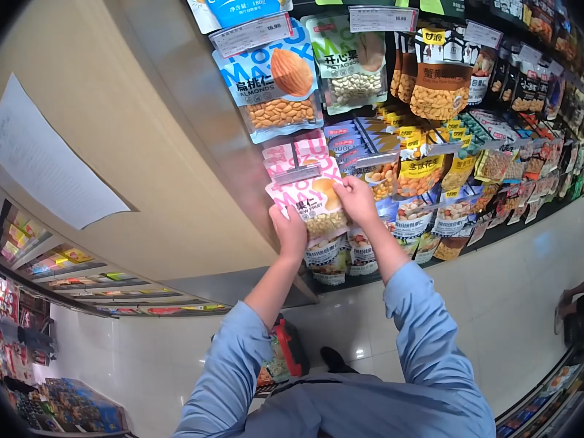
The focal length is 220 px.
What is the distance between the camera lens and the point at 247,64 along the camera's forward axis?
12.68 inches

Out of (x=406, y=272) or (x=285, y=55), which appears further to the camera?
(x=406, y=272)

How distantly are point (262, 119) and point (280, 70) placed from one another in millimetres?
121

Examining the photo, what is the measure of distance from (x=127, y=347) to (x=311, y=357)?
6.436ft

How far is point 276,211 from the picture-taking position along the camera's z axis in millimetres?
525

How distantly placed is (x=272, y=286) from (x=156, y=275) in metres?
0.409

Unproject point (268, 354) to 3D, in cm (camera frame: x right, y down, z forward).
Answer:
(-4.6, 25.6, 36.7)

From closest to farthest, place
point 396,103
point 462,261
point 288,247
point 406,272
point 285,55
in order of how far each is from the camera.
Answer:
point 285,55 < point 406,272 < point 288,247 < point 396,103 < point 462,261

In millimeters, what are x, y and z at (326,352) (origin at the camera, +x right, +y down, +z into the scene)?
(221, 881, 1274)

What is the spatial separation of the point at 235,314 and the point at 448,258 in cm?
133.7

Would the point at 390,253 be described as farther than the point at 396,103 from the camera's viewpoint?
No

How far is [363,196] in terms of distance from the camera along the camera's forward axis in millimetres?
459

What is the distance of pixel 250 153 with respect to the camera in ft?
1.634

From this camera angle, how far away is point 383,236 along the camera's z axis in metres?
0.417

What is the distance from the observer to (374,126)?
1.786 feet

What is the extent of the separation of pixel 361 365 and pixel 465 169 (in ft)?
4.340

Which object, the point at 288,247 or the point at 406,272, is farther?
the point at 288,247

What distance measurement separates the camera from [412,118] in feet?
1.747

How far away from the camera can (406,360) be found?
0.297 metres

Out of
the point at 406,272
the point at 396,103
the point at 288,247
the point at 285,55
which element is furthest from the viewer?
the point at 396,103

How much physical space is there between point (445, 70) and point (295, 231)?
1.600 ft

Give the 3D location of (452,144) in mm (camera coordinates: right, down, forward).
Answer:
(380, -174, 406)

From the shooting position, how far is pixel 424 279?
35.4 cm
